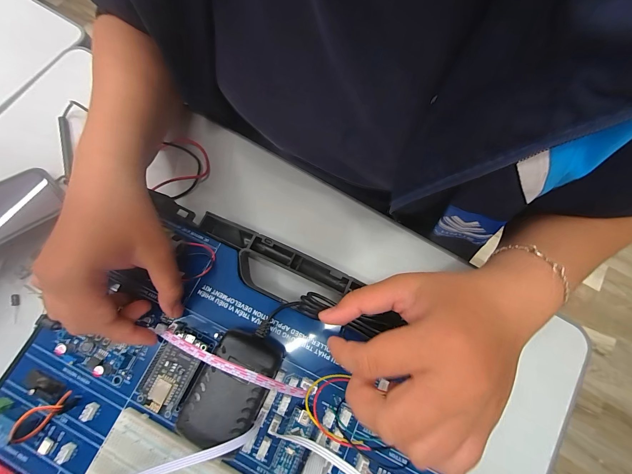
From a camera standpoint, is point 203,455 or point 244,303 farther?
point 244,303

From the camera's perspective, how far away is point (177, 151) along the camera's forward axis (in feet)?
1.04

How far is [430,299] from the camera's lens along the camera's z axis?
161mm

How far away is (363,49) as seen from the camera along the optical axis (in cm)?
16.1

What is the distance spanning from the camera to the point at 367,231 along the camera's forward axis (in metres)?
0.30

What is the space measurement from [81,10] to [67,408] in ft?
5.57

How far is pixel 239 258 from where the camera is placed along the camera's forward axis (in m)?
0.26

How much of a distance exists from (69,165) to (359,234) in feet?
1.09

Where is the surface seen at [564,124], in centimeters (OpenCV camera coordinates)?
(11.5, -5.2, 12.8)

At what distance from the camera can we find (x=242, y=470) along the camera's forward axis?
20.9cm

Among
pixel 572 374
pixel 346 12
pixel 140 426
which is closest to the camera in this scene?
pixel 346 12

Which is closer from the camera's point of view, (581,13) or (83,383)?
(581,13)

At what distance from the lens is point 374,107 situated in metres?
0.18

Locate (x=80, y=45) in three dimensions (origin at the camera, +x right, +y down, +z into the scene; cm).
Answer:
(-31.0, -25.2, 36.6)

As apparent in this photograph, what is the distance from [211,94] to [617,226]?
0.36 m

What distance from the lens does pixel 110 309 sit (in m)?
0.19

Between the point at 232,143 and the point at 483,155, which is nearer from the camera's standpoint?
the point at 483,155

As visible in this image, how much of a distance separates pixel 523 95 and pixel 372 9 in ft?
0.28

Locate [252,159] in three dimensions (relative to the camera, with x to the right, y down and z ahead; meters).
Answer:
(-0.074, -0.091, 0.325)

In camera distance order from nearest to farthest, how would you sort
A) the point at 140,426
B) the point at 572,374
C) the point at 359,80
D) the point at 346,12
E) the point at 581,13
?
the point at 581,13 → the point at 346,12 → the point at 359,80 → the point at 140,426 → the point at 572,374

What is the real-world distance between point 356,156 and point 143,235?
17.0 cm

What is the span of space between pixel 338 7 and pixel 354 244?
19.8 centimetres

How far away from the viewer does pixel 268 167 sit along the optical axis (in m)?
0.32
